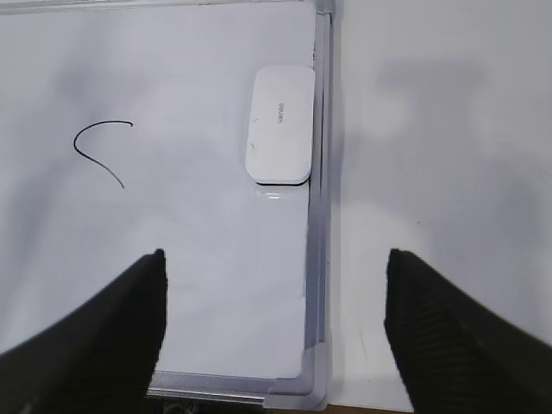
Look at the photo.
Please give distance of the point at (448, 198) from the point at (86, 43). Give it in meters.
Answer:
0.452
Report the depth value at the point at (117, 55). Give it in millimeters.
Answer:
506
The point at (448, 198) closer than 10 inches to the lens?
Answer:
No.
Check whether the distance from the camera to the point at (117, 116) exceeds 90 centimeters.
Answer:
No.
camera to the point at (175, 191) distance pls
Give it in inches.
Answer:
16.6
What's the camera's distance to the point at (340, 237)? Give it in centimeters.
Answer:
39.4
